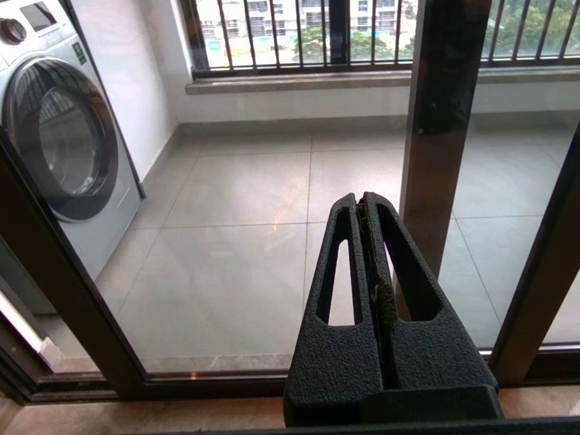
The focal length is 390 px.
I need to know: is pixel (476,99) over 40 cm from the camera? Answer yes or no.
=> yes
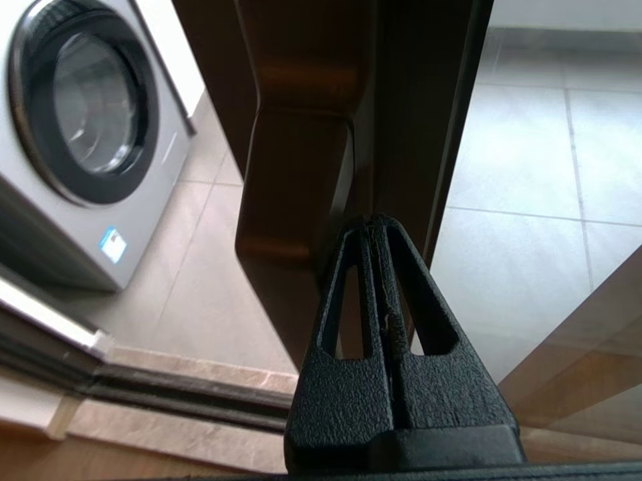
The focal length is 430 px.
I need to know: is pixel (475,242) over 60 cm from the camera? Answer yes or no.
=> yes
